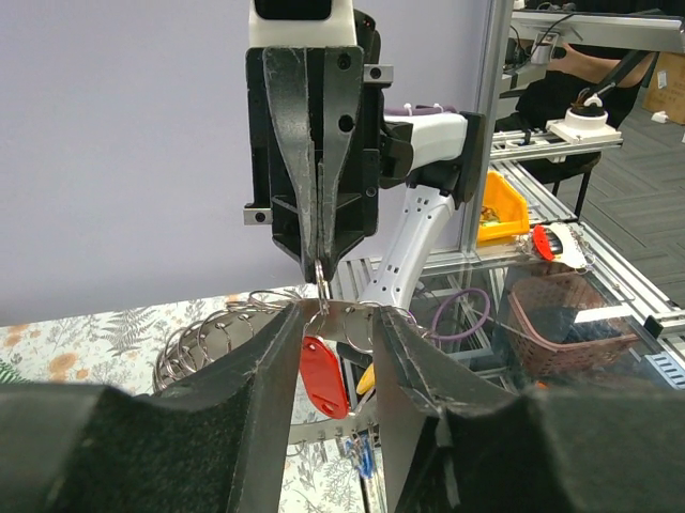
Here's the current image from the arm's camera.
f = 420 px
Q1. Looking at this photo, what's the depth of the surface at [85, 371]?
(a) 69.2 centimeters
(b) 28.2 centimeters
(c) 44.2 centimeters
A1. (a)

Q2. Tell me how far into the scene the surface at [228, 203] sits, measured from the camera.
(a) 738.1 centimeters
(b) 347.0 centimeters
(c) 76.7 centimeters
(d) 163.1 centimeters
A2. (c)

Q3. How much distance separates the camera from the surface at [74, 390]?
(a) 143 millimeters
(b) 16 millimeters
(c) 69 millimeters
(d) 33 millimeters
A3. (d)

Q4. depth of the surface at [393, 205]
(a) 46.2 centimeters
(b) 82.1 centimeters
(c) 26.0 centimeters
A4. (b)

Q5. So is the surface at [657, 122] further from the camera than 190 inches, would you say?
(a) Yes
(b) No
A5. (b)

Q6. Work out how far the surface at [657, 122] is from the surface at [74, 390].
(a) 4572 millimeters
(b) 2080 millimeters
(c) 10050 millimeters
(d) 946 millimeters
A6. (a)

